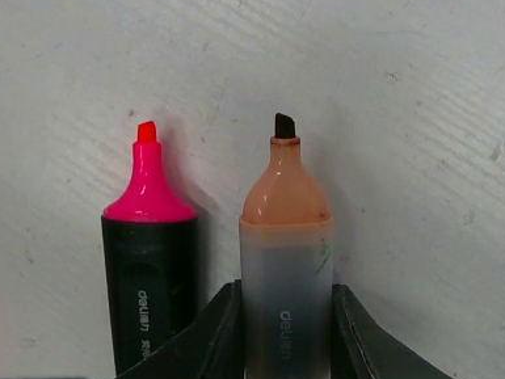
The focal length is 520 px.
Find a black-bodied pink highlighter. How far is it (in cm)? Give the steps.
Position in the image: (148, 227)
Edges: (104, 250), (198, 242)
Apparent span = sqrt((198 - 104)^2 + (250 - 242)^2) = 94 px
Real span ≈ 2.6 cm
Distance from the camera = focal length * real span / apparent span = 520 * 2.6 / 94 = 14.4 cm
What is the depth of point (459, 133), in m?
0.14
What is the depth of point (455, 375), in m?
0.15
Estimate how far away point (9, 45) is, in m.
0.15
